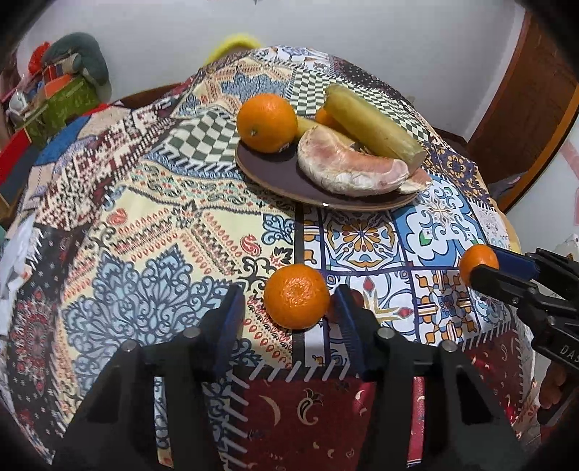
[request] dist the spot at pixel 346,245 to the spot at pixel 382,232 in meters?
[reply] Somewhere around 0.035 metres.
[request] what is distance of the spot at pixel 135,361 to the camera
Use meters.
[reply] Depth: 0.052 metres.
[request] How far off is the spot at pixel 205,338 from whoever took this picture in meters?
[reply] Its depth is about 0.073 metres.
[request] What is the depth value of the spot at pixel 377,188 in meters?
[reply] Depth: 0.156 metres.
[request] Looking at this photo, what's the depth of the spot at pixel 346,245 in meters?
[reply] I'd estimate 0.164 metres.
